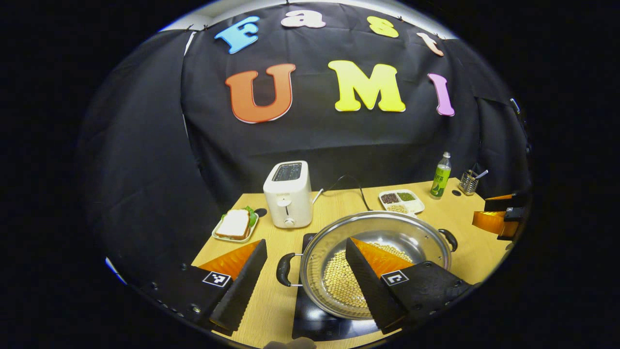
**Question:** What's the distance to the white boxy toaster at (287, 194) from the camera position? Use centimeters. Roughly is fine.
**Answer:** Estimated at 38 cm.

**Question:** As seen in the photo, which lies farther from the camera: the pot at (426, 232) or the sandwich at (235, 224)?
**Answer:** Looks like the sandwich.

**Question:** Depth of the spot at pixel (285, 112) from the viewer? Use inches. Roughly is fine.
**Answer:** Estimated at 22 in.

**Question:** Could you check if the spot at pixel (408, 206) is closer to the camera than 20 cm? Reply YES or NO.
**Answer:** NO

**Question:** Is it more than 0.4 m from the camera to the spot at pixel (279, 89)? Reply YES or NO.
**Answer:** YES

